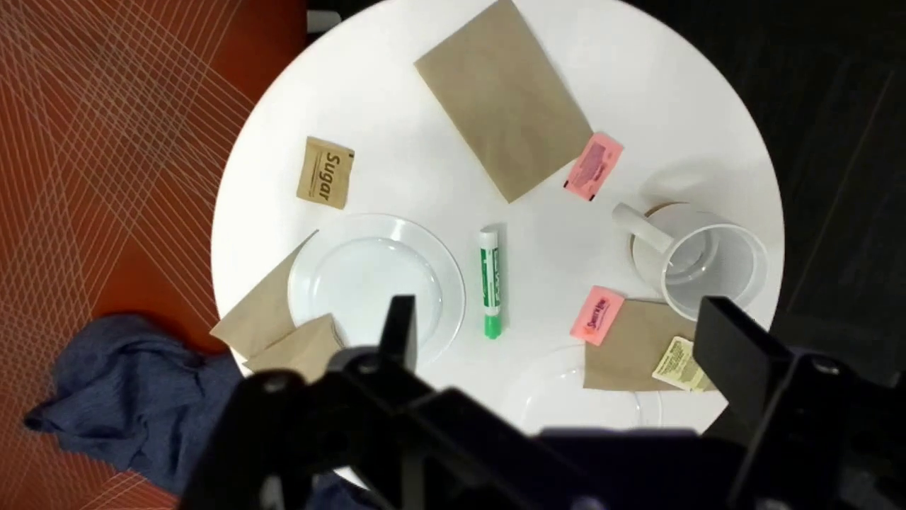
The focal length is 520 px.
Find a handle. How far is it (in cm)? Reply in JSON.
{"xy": [631, 218], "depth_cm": 45.8}
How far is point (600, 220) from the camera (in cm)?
53.7
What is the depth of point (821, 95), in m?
1.213
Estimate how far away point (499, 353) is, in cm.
58.0
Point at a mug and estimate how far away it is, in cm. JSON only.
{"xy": [699, 256], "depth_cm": 53.2}
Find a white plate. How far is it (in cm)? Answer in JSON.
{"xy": [372, 257], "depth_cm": 54.2}
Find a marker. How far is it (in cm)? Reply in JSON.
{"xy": [489, 232], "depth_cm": 52.6}
